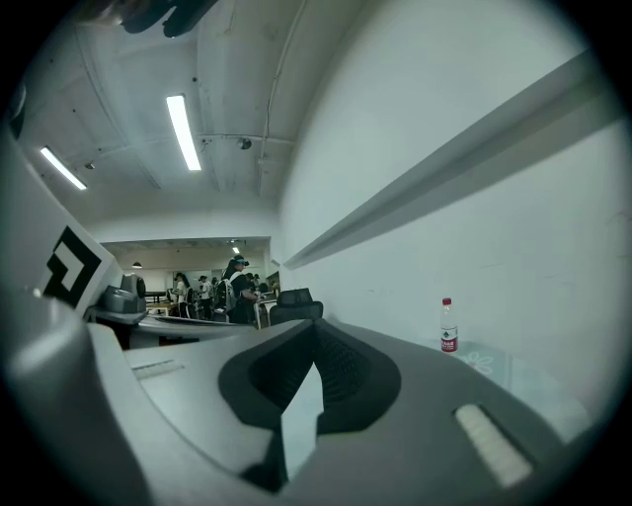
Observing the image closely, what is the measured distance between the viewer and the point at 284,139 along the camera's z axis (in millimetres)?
1886

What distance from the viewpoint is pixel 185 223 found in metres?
2.588

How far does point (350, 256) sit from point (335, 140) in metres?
0.926

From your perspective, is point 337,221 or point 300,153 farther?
point 300,153

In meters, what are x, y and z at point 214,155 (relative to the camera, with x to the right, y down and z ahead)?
(-1.763, -1.637, 2.057)

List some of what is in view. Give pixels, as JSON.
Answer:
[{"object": "bottle", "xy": [447, 326]}]

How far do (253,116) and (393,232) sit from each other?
2.234 meters

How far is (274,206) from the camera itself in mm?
3382

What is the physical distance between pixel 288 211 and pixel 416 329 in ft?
7.410

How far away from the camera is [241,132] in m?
1.718

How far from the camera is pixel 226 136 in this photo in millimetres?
1574

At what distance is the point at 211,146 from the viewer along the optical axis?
1862mm

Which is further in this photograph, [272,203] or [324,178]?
[272,203]

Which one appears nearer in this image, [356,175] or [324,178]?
[356,175]

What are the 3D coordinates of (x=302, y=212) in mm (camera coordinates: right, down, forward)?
(-158, -439, 1761)

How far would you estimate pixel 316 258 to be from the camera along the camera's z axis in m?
1.840

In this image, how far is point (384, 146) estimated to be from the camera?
0.599 metres

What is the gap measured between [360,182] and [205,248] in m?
6.468
